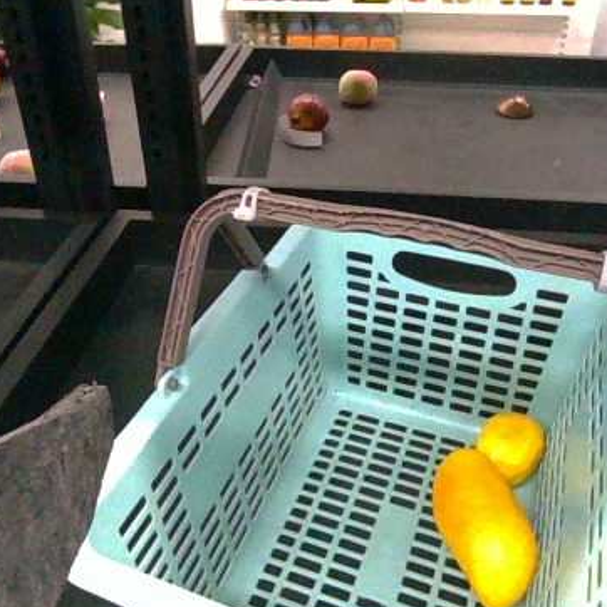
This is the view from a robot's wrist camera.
* **viewer distance to the yellow mango:** 49.5 cm
* **width of the lemon in scene:** 5.6 cm
* **depth at the lemon:** 56.7 cm
